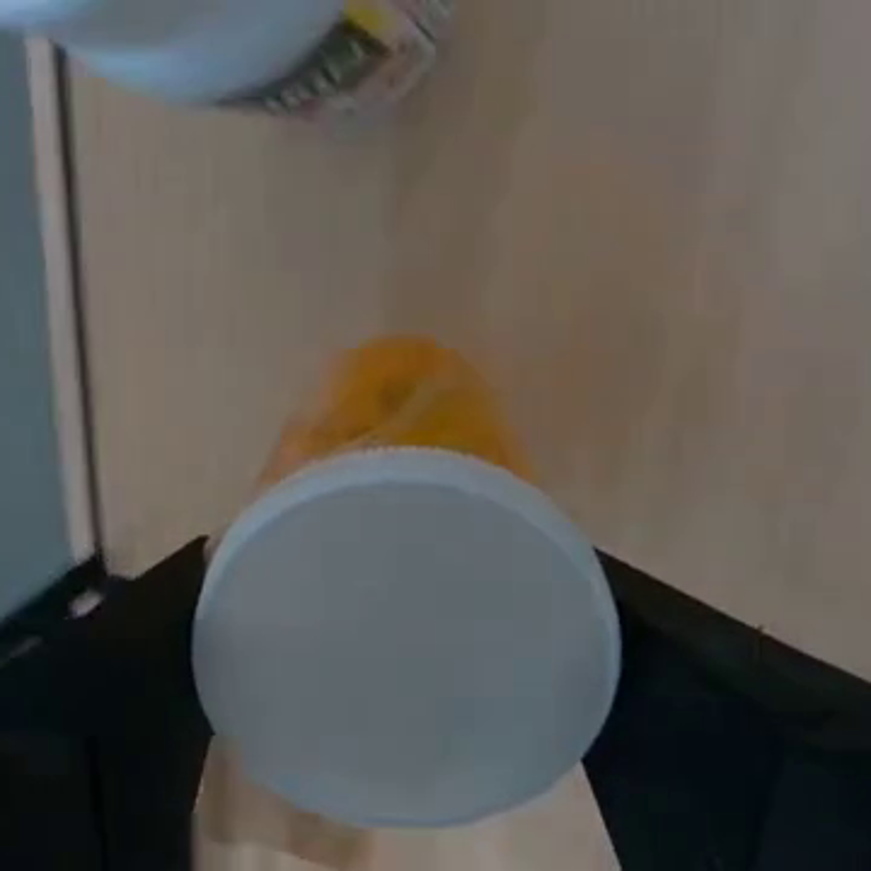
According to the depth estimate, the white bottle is 10.3 cm from the camera.
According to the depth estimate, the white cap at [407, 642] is 7.7 cm from the camera.
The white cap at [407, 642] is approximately 4.2 cm in width.
